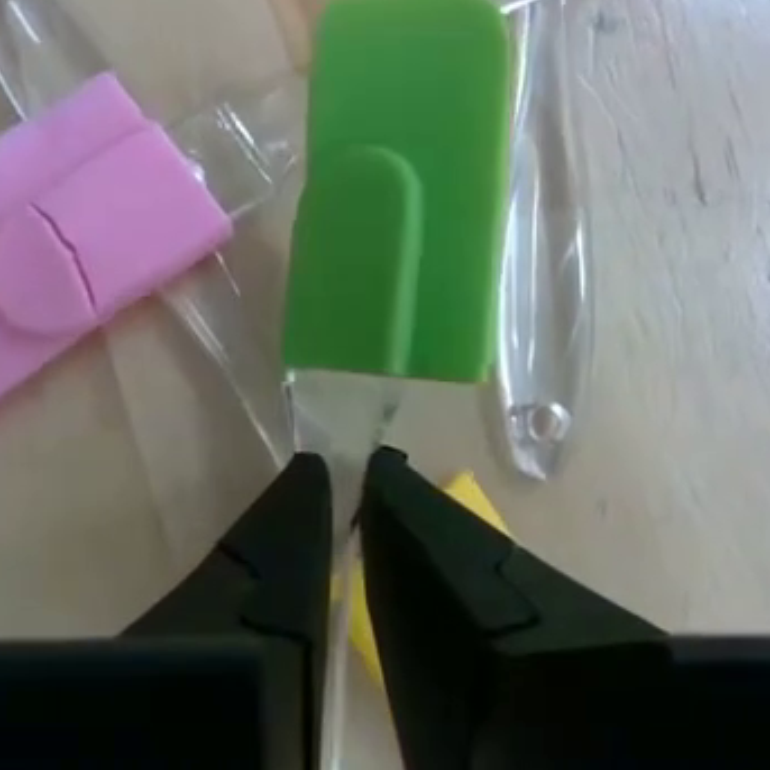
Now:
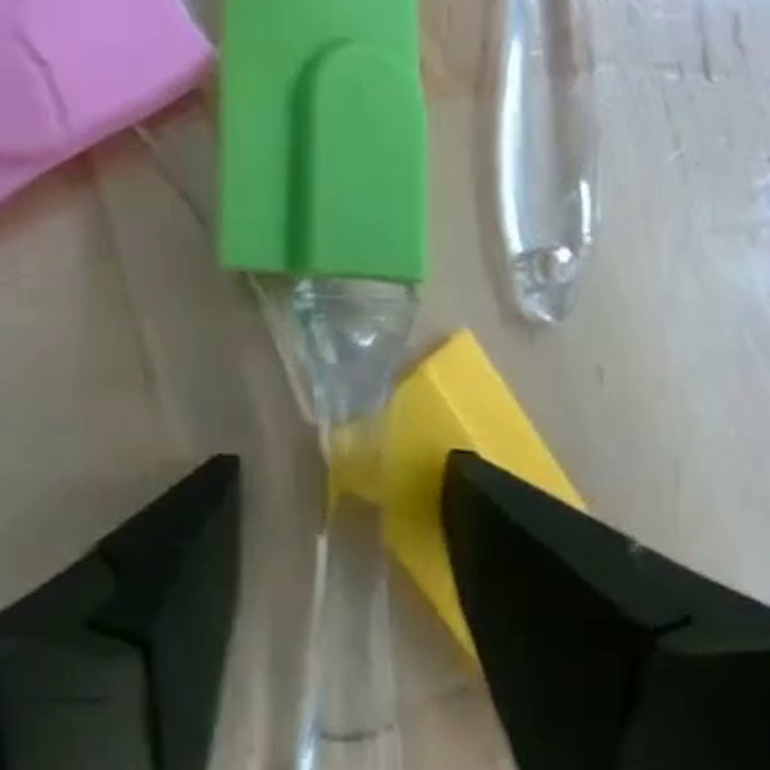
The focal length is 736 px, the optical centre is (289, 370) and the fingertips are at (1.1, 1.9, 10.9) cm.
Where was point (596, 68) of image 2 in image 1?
[589, 200]
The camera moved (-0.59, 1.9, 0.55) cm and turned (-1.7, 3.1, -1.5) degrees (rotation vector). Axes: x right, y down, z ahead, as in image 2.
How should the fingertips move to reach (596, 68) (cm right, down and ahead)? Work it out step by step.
Same point in image 1: (589, 200)
Lens distortion: small
With the camera's turn undone = (589, 200) rotated by (1.7, -3.1, 1.5) degrees = (550, 188)
Shift in y = 188 − 68 = 120 px
Pixels from centre = 188 − 370 = -182 px
Depth = (focal length × move down − pixels from centre × move ahead) / shift = (736 × 1.9 − (-182) × 0.55) / 120 = (1398.4 − (-100.1)) / 120 = 1498.5 / 120 = 12.5 cm
Right of the camera = (x − centre x) × depth / focal length = (596 − 289) × 12.5 / 736 = 5.2 cm
Down from the camera = (y − centre y) × depth / focal length = (68 − 370) × 12.5 / 736 = -5.1 cm
From the fingertips = (right, down, depth) − fingertips = (5.2, -5.1, 12.5) − (1.1, 1.9, 10.9) = (4.1, -7.0, 1.6) cm
Would closing now pinch that exact spot? no
